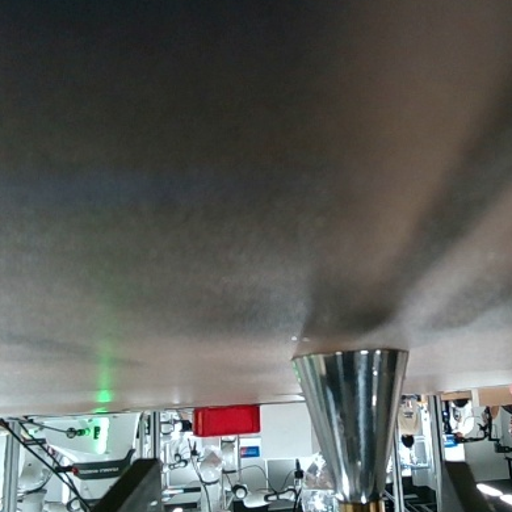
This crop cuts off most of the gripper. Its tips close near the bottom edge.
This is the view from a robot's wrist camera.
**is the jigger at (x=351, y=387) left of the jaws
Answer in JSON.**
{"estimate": false}

